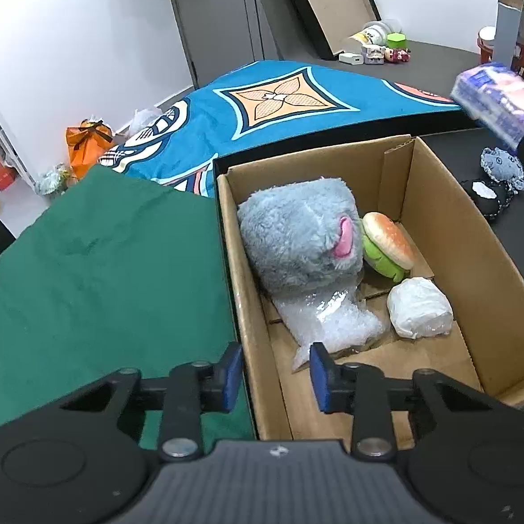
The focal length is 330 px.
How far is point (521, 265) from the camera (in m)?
0.25
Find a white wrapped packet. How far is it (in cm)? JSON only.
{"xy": [418, 308], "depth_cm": 20.5}
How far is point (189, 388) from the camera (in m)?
0.08
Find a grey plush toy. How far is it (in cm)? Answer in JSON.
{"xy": [300, 236], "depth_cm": 18.2}
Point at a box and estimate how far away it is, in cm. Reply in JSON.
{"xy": [438, 223], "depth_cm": 22.3}
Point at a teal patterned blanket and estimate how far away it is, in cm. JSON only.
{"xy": [282, 98], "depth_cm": 47.4}
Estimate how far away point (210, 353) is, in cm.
25.6
